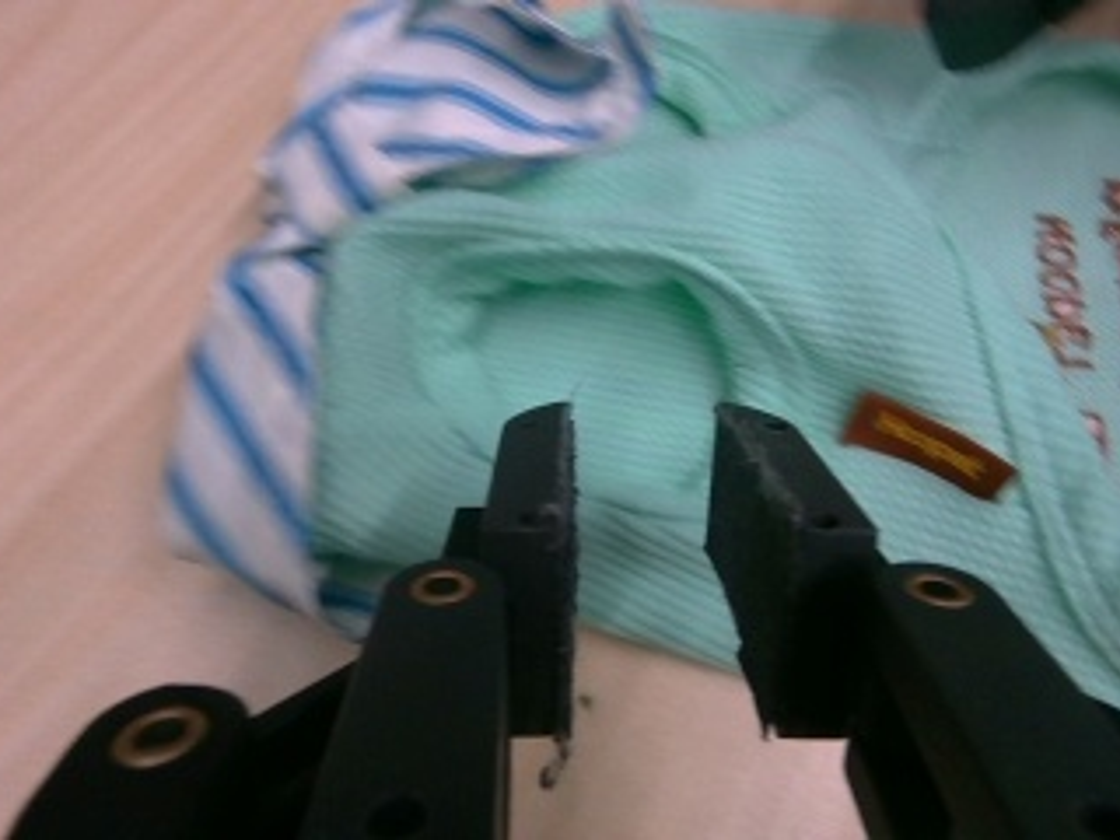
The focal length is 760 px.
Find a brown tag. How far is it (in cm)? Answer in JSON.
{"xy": [894, 428], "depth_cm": 14.2}
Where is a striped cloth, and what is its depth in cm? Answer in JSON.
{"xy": [456, 92], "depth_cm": 13.6}
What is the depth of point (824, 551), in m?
0.073
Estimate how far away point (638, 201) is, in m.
0.135
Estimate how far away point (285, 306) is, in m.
0.117
